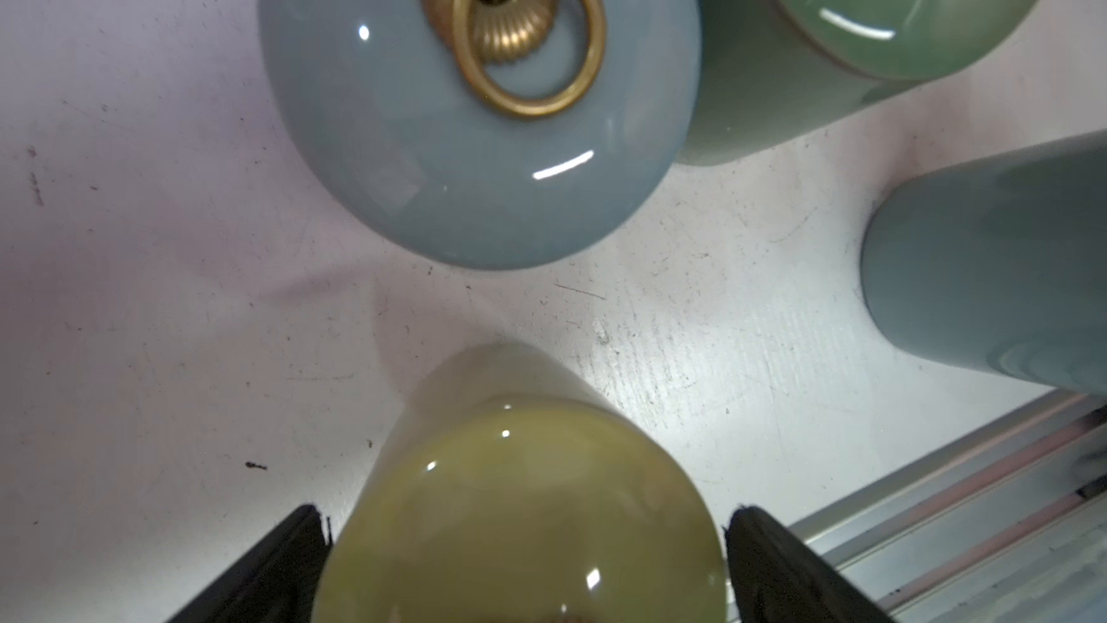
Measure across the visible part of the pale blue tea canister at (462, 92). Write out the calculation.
Real span: about 7.5 cm
Edge pixels: (274, 92), (695, 92)
Span in pixels = 695 - 274 = 421 px
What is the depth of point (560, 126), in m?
0.069
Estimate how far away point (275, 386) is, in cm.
15.2
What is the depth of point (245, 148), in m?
0.149
